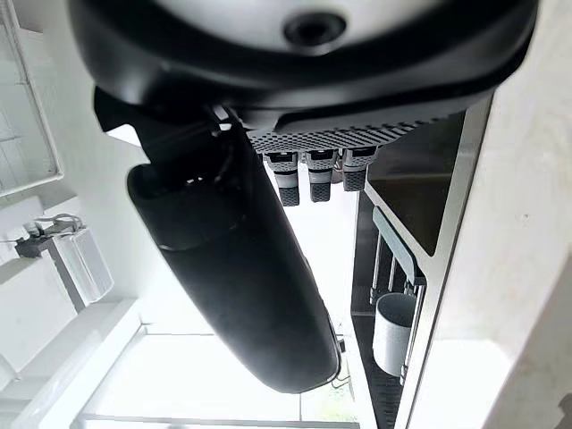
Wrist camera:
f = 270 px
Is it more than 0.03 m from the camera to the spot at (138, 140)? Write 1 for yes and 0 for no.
1

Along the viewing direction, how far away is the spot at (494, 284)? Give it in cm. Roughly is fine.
19 cm

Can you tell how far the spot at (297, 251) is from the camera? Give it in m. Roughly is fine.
0.07 m

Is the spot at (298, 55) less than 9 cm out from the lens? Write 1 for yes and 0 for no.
1

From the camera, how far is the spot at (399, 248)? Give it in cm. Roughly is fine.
35 cm

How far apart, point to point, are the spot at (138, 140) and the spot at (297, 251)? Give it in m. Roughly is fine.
0.04 m

